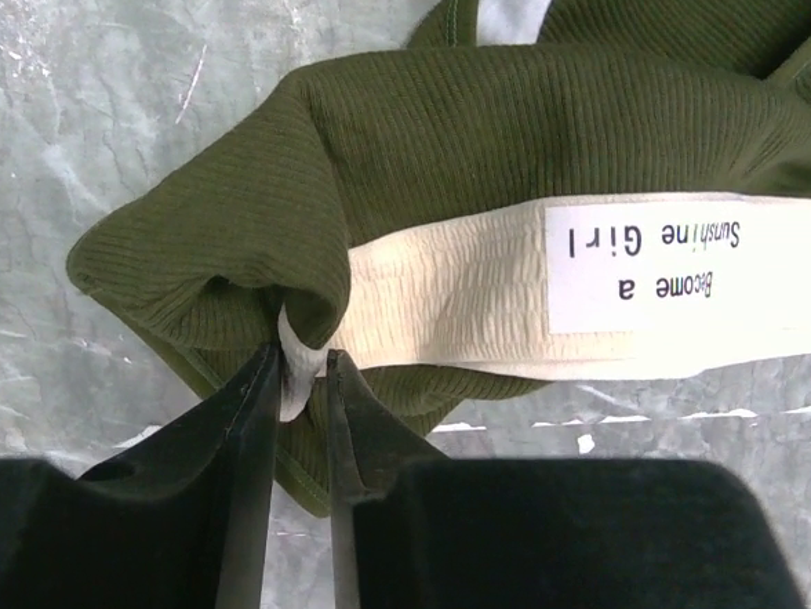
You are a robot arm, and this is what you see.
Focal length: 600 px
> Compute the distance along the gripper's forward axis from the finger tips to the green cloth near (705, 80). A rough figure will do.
0.04 m
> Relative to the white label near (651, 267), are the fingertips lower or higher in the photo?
lower
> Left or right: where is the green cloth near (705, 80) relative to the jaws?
right
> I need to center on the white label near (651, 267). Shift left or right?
right
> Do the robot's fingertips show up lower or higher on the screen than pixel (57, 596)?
higher
